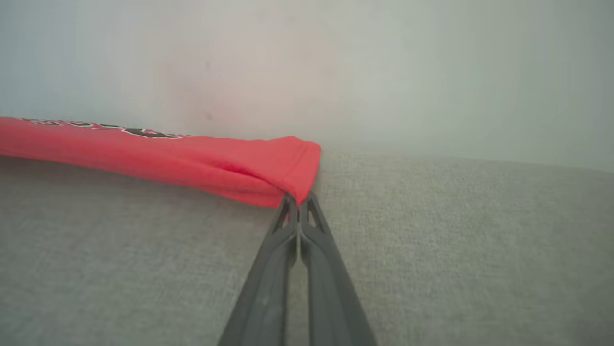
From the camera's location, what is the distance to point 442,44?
0.758 feet

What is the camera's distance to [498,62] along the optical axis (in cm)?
23.2

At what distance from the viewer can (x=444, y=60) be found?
9.49 inches

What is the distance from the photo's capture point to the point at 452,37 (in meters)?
0.23

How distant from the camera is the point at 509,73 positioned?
0.775ft

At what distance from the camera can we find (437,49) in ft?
0.77

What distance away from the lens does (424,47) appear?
0.24 metres

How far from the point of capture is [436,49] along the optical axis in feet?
0.77

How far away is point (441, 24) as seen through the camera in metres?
0.22
